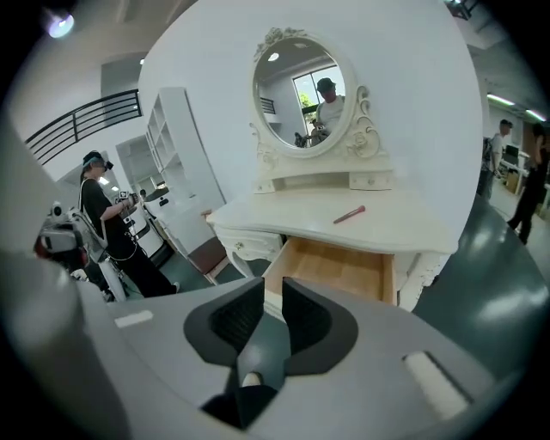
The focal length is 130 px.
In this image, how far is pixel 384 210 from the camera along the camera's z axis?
0.329 m

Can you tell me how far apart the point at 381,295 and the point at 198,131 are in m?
1.664

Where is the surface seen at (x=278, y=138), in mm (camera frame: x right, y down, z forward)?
(18, -452, 668)

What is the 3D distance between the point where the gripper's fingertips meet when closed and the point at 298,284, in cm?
3.2

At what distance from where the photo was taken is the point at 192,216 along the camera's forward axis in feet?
3.593

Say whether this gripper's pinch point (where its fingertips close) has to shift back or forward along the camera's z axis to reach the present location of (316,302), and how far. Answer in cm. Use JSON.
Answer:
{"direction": "back", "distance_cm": 4.3}

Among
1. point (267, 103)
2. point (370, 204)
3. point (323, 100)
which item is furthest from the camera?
point (267, 103)

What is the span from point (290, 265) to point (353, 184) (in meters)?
0.409

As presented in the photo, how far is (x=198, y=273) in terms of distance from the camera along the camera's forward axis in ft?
4.596

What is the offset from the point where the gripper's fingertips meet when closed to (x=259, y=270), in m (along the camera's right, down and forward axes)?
(-0.161, 0.475, 1.154)

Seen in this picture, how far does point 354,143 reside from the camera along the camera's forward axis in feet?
1.553

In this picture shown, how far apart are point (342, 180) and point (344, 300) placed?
0.652 m

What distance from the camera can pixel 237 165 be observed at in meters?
0.969

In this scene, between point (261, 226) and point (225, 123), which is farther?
point (225, 123)

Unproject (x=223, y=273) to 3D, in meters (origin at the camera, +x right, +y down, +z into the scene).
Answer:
(-0.574, 0.614, 1.320)

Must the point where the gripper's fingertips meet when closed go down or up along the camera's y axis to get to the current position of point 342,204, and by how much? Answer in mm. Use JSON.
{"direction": "up", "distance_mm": 104}

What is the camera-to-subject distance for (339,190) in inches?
20.69

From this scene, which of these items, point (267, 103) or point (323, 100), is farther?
point (267, 103)

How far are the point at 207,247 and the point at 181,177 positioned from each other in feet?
3.785

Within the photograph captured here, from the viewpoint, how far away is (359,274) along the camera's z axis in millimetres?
323

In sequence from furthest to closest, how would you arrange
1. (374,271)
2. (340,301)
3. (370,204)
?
(370,204) → (374,271) → (340,301)

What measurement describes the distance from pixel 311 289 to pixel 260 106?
874 millimetres

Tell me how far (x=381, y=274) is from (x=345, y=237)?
169 mm

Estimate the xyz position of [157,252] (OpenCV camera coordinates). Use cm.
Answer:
(-210.8, 60.5, 180.7)

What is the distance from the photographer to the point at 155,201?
5.793 ft

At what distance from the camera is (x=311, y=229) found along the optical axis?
36.4 centimetres
